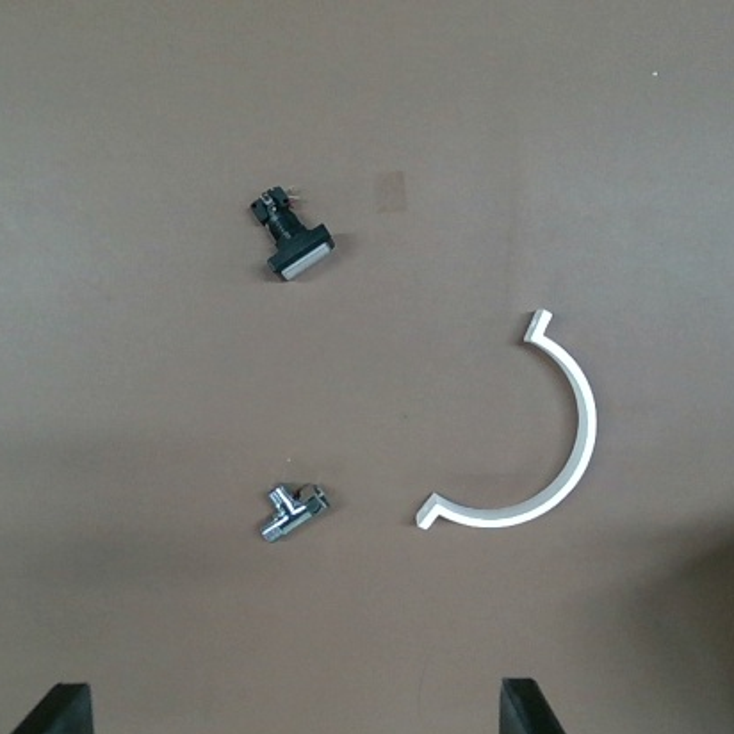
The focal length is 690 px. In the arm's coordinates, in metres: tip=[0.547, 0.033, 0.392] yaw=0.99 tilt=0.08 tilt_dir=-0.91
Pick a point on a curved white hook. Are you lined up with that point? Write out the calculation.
Curved white hook: at (549, 497)
Going straight down, the gripper lands at: (345, 429)
Offset right in the picture ≈ 0.162 m
Offset up in the picture ≈ -0.054 m
Picture right, in the arm's axes = (cos(yaw), sin(yaw)) = (cos(0.99), sin(0.99)) = (0.549, 0.836)
Picture up, in the arm's axes = (-sin(yaw), cos(yaw)) = (-0.836, 0.549)
Move = offset right × picture right + offset up × picture up = 0.162 × (0.549, 0.836) + (-0.054) × (-0.836, 0.549) = (0.134, 0.106) m
Goal = tip + move = (0.547, 0.033) + (0.134, 0.106) = (0.681, 0.139) m
Length of the move = √(0.134² + 0.106²) = 0.171 m
Lined up (within 0.02 m)? 0.171 ≥ 0.02, so no
